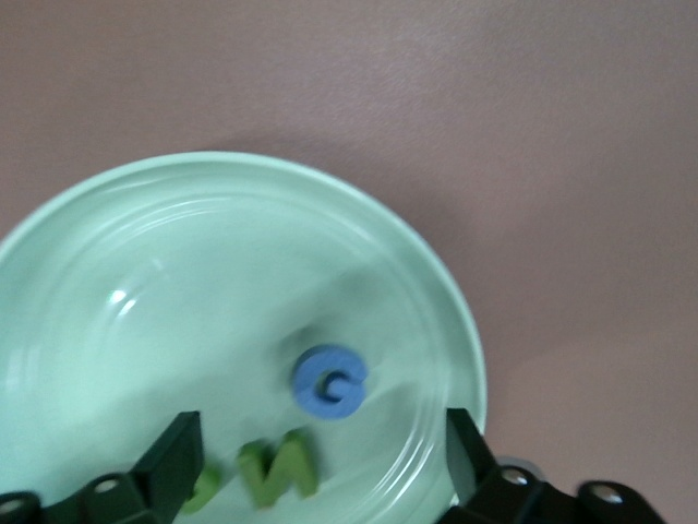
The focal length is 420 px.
Give me the depth of the surface at 341,349. Reply in plain English.
=> In this image, the depth of the surface at 341,349 is roughly 7.0 inches.
What's the distance from my viewpoint to the surface at 624,426? Reply in plain English.
=> The surface at 624,426 is at a depth of 7.9 inches.
How long would a straight line from the surface at 171,462 to the surface at 218,329 be? Reply in plain English.
=> Measured in 3D, the distance from the surface at 171,462 to the surface at 218,329 is 2.3 inches.
How far does the surface at 171,462 lie from the point of view of this shot? Reply in plain English.
=> Looking through the camera, the surface at 171,462 is about 4.9 inches away.
Need depth of the surface at 218,329 from the camera. Reply in plain English.
=> The surface at 218,329 has a depth from the camera of 6.8 inches.
